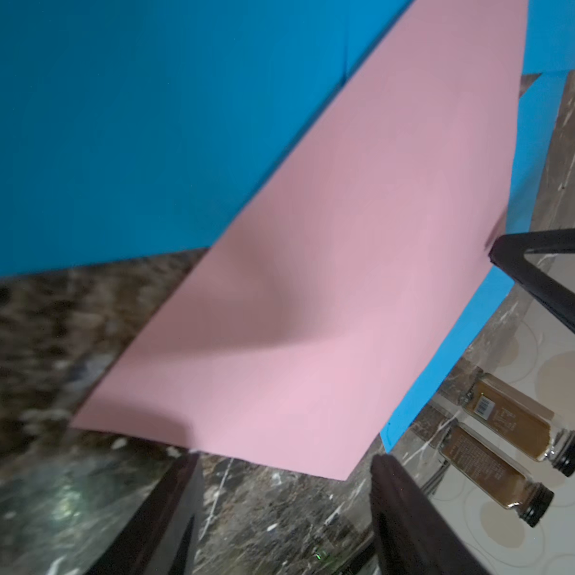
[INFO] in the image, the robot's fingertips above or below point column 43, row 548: Above
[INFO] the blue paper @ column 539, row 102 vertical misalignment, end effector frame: 9.3 centimetres up
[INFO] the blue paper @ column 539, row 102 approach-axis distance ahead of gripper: 12.3 centimetres
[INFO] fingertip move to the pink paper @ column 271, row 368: 0.5 centimetres to the left / 1.6 centimetres up / 2.3 centimetres forward
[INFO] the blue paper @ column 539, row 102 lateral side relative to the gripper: Right
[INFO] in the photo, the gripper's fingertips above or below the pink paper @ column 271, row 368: Below
